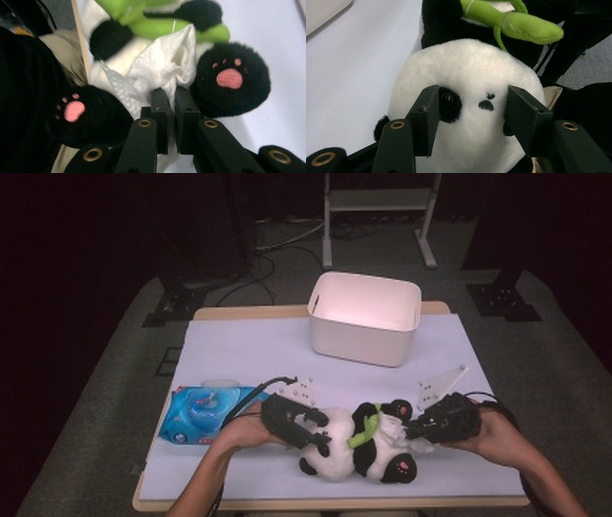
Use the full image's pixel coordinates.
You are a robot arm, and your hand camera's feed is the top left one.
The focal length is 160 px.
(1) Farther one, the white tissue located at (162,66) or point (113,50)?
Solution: Looks like point (113,50).
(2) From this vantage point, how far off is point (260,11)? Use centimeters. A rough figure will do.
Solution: The depth is 26 cm.
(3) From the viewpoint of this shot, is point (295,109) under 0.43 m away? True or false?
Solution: True
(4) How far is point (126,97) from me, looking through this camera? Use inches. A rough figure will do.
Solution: It's 4 in away.
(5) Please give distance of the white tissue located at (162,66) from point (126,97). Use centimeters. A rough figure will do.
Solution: Around 3 cm.
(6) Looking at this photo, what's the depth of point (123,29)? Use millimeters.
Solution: Looks like 130 mm.
